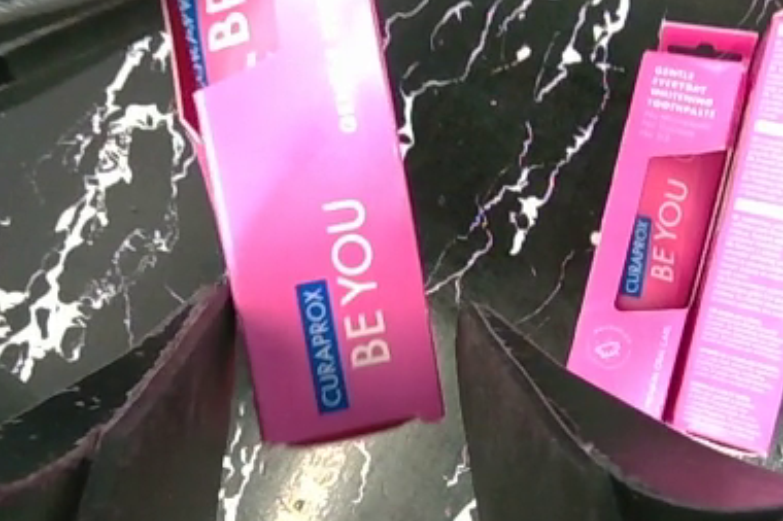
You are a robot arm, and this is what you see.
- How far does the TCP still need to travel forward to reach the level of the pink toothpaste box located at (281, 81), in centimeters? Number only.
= 2.6
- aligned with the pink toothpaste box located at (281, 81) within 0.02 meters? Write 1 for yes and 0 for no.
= 0
